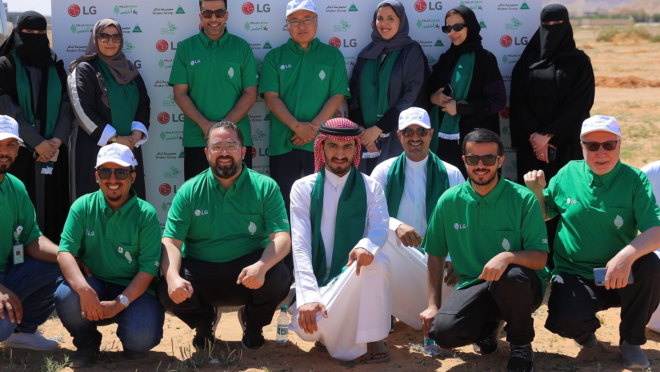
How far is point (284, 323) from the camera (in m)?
4.98
